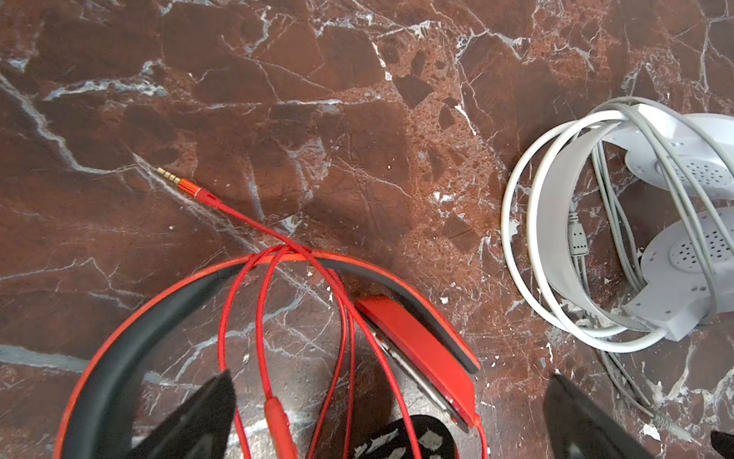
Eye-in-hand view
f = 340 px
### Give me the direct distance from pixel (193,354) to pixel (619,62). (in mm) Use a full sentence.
The distance separating pixel (193,354) and pixel (619,62) is roughly 427 millimeters.

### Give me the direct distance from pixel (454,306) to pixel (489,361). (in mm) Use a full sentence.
The distance separating pixel (454,306) and pixel (489,361) is roughly 52 millimeters.

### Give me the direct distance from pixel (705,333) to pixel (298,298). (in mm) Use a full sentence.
The distance separating pixel (705,333) and pixel (298,298) is roughly 430 millimeters.

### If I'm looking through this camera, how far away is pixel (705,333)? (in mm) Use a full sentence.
Pixel (705,333) appears at a camera distance of 348 millimeters.

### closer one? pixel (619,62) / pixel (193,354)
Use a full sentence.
Of pixel (619,62) and pixel (193,354), the lower depth value goes to pixel (193,354).

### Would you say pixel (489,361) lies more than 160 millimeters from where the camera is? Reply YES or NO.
YES

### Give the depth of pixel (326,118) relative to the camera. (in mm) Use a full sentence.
Pixel (326,118) is at a depth of 225 millimeters.

